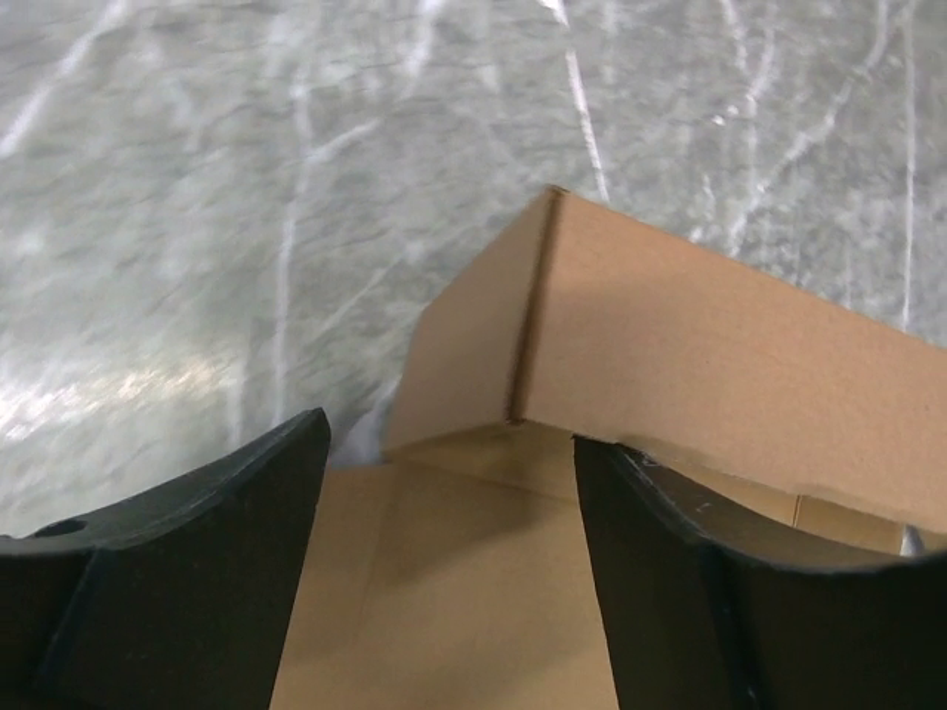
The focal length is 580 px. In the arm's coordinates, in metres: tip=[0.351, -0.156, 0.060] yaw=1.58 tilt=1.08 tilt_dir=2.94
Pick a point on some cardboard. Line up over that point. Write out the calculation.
Cardboard: pixel (597, 326)
Going straight down, the gripper lands at: (448, 427)
Gap right in the image ≈ 0.014 m
Gap up in the image ≈ 0.019 m
Image right, in the arm's axes = (cos(yaw), sin(yaw)) = (cos(1.58), sin(1.58)) = (-0.009, 1.000)
Image up, in the arm's axes = (-sin(yaw), cos(yaw)) = (-1.000, -0.009)
Move = gap right * image right + gap up * image up = 0.014 * (-0.009, 1.000) + 0.019 * (-1.000, -0.009) = (-0.019, 0.014) m
New position = tip + move = (0.351, -0.156) + (-0.019, 0.014) = (0.332, -0.142) m
Distance to move = sqrt((-0.019)^2 + 0.014^2) = 0.024 m
Already lined up (within 0.02 m)? 0.024 >= 0.02, so no
